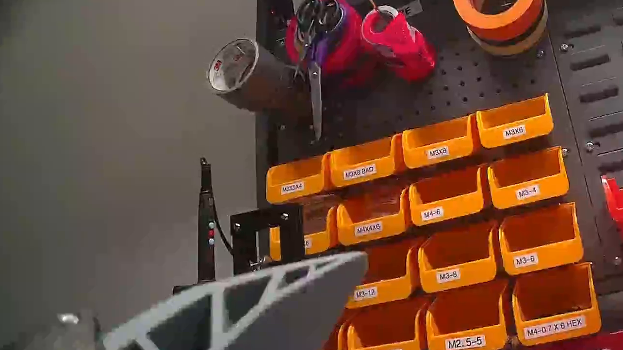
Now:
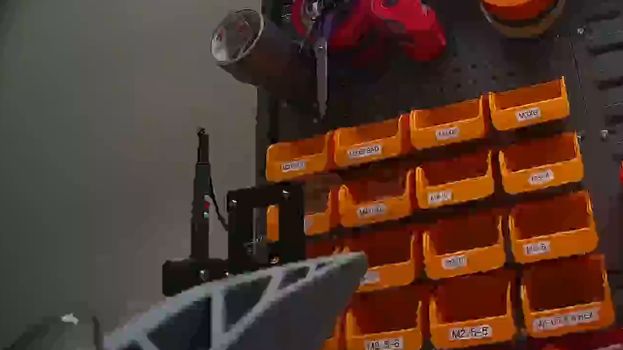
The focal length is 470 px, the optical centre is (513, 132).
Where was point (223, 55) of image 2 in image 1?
[221, 85]
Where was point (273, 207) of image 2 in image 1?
[275, 228]
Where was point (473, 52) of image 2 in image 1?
[461, 70]
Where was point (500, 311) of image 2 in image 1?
[493, 321]
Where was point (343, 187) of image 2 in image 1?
[341, 207]
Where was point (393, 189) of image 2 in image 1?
[388, 207]
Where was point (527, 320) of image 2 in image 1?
[518, 328]
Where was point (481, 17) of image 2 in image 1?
[467, 37]
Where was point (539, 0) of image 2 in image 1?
[522, 20]
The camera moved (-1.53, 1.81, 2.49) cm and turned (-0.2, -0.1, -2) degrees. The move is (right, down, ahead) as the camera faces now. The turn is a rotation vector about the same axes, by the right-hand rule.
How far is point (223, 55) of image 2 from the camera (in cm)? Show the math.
In image 1: (221, 85)
Lens distortion: too large to triangulate
Estimated depth ≈ 56.7 cm
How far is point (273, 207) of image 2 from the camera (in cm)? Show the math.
In image 1: (275, 228)
Lens distortion: too large to triangulate
Estimated depth ≈ 52.6 cm
